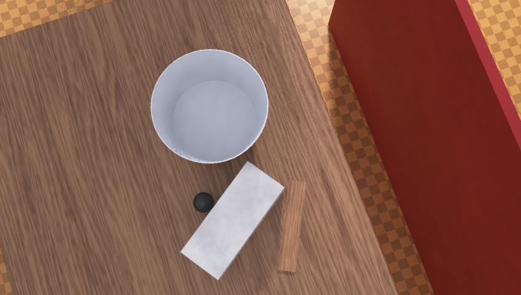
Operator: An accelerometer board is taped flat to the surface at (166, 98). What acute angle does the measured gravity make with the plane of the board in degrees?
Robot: 11
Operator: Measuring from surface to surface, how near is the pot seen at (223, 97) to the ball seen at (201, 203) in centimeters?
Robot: 6
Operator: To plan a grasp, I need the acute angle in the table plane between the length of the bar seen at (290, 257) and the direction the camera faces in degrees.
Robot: 7
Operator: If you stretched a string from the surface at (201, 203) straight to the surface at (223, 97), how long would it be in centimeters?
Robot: 22
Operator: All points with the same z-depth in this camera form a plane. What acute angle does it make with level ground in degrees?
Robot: 11
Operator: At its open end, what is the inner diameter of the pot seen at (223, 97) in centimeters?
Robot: 21
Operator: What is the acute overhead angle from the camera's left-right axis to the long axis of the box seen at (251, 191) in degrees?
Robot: 54
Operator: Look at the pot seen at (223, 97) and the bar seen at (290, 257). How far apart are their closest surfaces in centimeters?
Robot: 10
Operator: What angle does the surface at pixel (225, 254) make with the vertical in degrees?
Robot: 90
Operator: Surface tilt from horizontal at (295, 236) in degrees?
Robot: 0
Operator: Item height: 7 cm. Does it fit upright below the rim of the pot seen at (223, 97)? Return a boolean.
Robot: true
